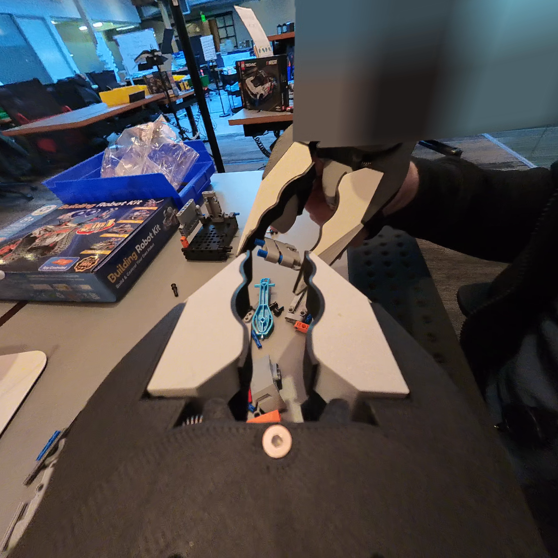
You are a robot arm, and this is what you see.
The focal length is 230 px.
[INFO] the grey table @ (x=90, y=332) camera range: 31.5 centimetres
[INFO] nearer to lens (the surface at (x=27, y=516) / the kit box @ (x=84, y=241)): The surface at (x=27, y=516)
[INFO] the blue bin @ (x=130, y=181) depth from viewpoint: 45.5 centimetres
